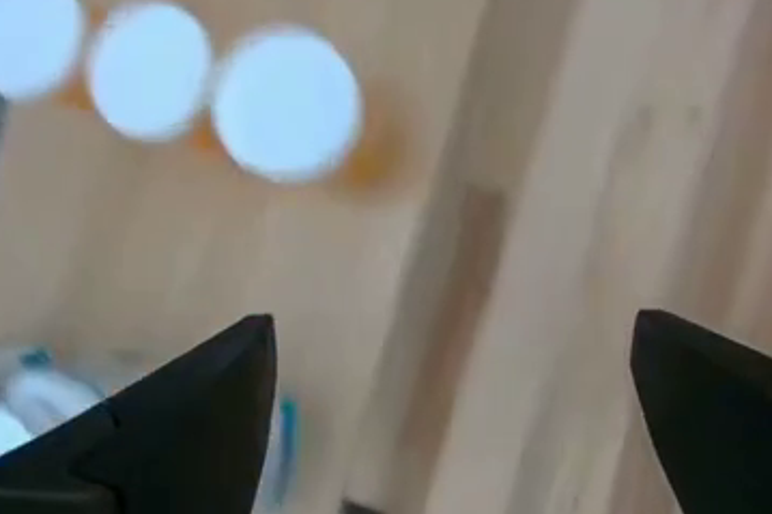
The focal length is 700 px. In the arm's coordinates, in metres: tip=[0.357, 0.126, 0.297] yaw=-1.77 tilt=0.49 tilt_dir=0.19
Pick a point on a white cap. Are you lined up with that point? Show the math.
White cap: at (284, 100)
Going straight down, the gripper lands at: (515, 311)
Gap right in the picture ≈ -0.062 m
Gap up in the picture ≈ 0.067 m
Picture right, in the arm's axes = (cos(yaw), sin(yaw)) = (cos(-1.77), sin(-1.77)) = (-0.198, -0.980)
Picture up, in the arm's axes = (-sin(yaw), cos(yaw)) = (0.980, -0.198)
Move = gap right · picture right + gap up · picture up = -0.062 · (-0.198, -0.980) + 0.067 · (0.980, -0.198) = (0.078, 0.047) m
New position = tip + move = (0.357, 0.126) + (0.078, 0.047) = (0.435, 0.173) m
Length of the move = √(0.078² + 0.047²) = 0.091 m
Lined up (within 0.02 m)? 0.091 ≥ 0.02, so no
